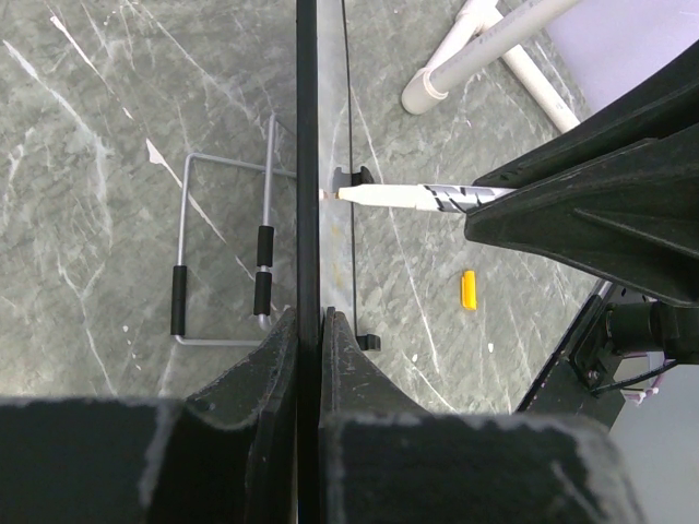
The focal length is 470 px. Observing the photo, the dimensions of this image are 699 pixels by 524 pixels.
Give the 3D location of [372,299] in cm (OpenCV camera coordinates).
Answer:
(2.2, 3.6, 45.1)

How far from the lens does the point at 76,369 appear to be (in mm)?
313

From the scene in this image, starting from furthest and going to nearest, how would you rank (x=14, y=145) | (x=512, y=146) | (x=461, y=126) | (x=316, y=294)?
(x=512, y=146) → (x=461, y=126) → (x=14, y=145) → (x=316, y=294)

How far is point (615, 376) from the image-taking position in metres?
0.61

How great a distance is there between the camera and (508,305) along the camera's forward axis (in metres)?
0.55

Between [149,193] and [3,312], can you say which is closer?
[3,312]

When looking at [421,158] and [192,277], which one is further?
[421,158]

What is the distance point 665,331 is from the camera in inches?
21.43

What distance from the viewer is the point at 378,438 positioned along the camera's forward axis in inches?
1.35

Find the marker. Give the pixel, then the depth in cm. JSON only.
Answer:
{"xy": [400, 194], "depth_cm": 17.3}

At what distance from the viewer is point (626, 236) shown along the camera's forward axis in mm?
158

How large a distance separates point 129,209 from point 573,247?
0.31m

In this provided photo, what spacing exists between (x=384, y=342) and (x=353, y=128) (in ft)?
0.71

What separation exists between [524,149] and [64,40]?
1.702ft

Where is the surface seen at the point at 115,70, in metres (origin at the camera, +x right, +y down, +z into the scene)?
(-0.184, -0.150, 0.363)

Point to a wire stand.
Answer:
(179, 300)

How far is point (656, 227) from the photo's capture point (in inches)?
5.82

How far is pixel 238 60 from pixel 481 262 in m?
0.33

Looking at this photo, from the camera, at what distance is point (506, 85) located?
0.62 m
